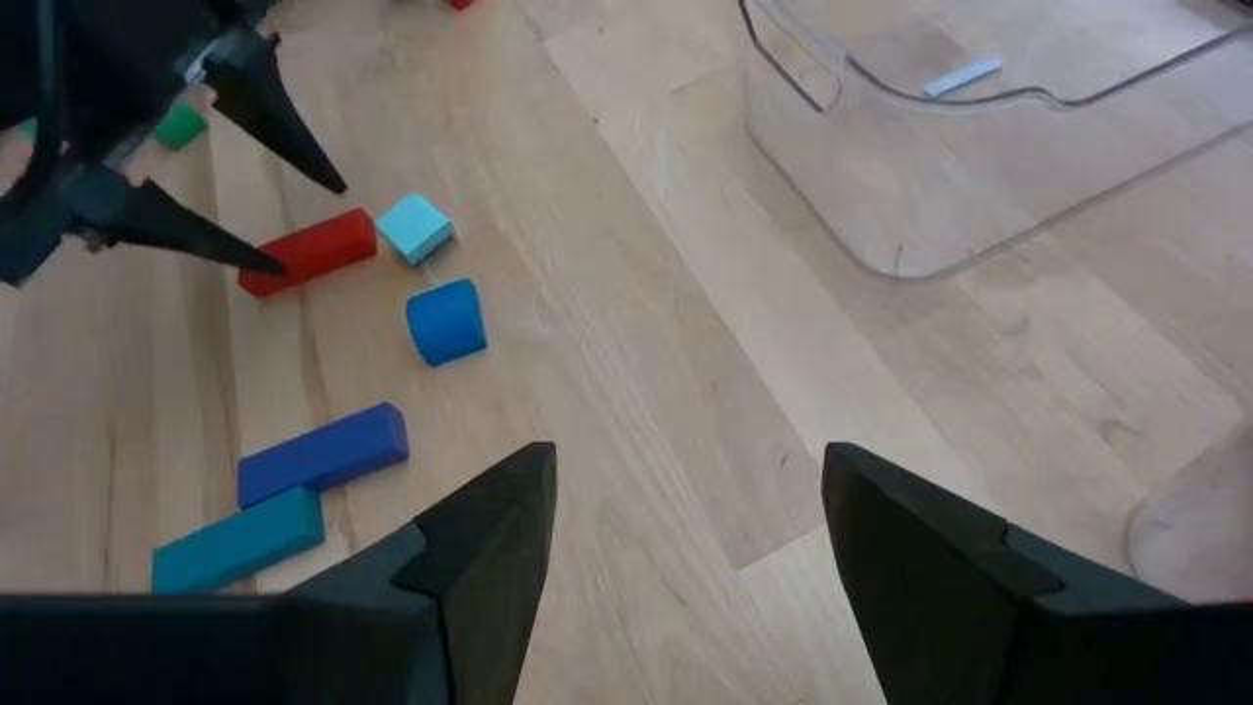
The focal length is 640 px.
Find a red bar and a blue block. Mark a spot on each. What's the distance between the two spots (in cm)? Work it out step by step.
Red bar: pixel (333, 243), depth ≈ 34.3 cm
Blue block: pixel (359, 443), depth ≈ 28.2 cm
Offset in the image plane ≈ 10.8 cm
Depth offset = 34.3 − 28.2 = 6.1 cm
Straight-line distance = √(offset in the image plane² + depth offset²) = √(10.8² + 6.1²) = 12.4 cm
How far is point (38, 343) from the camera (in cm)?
38.0
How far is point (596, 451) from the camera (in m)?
0.27
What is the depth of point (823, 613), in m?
0.22
